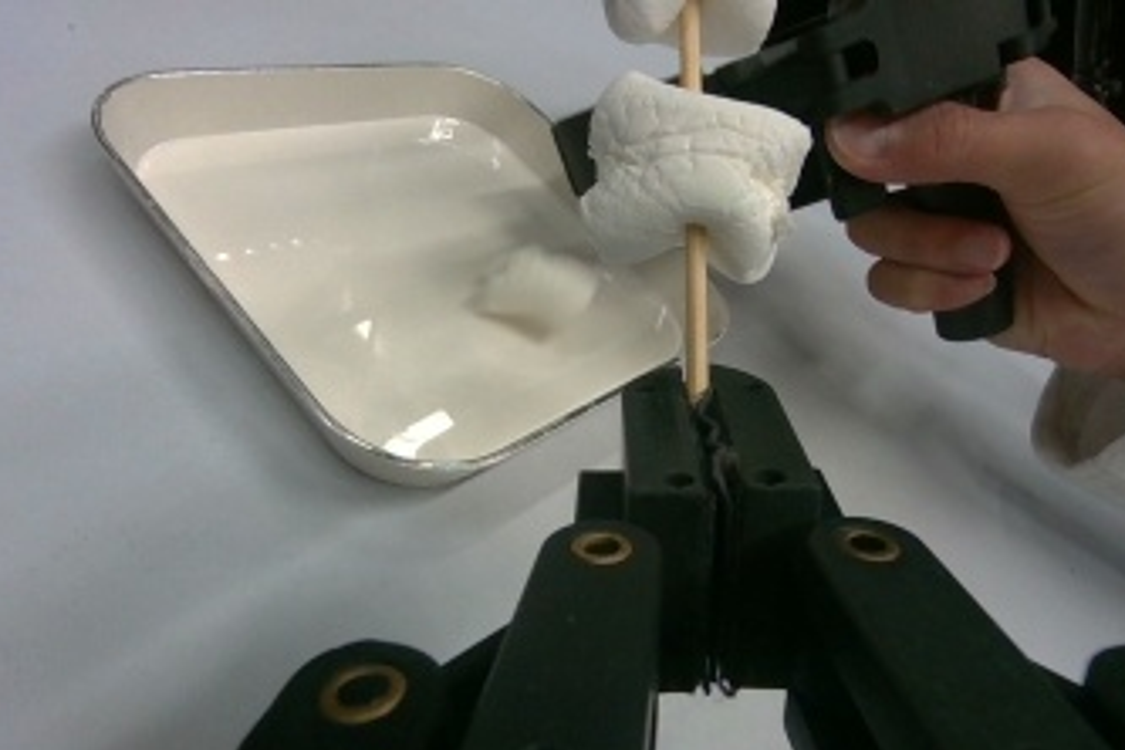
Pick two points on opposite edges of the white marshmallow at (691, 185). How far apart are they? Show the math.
Actual size ≈ 3.7 cm
Endpoints: (595, 161), (788, 209)
Size in pixels = √((788 − 595)² + (209 − 161)²) = 199 px
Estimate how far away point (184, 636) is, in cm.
13.7
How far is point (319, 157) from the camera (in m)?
0.238
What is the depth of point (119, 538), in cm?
14.3
